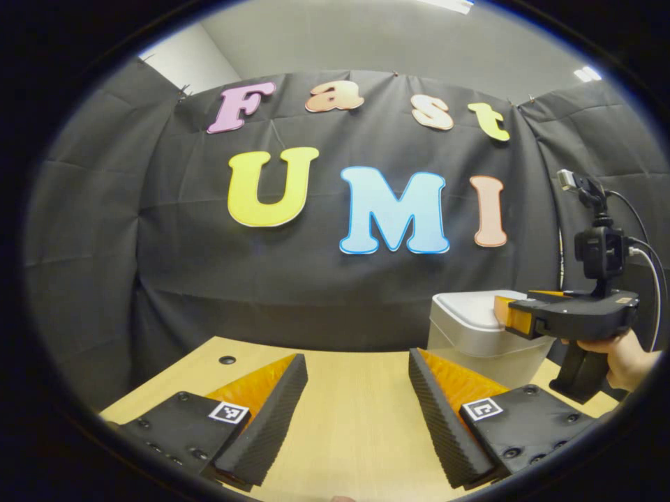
Operator: Figure out whether the point at (x=530, y=199) or the point at (x=188, y=357) is nearer the camera. Tell me briefly.
Robot: The point at (x=188, y=357), I think.
Operator: Let me check the distance from the point at (x=285, y=231) to the point at (x=341, y=360). Tell me briefly.
Robot: Just about 538mm.
Operator: Not the pixel distance, the real one: how far is the point at (x=421, y=157) from the point at (x=188, y=357)? Tell me briefly.
Robot: ~1217mm
Operator: Camera-to-point at (x=325, y=309) range? Tell me briefly.
Robot: I'd estimate 742mm.
Operator: From the camera, how far is the point at (x=285, y=231)? Tell me briefly.
Robot: 750mm.
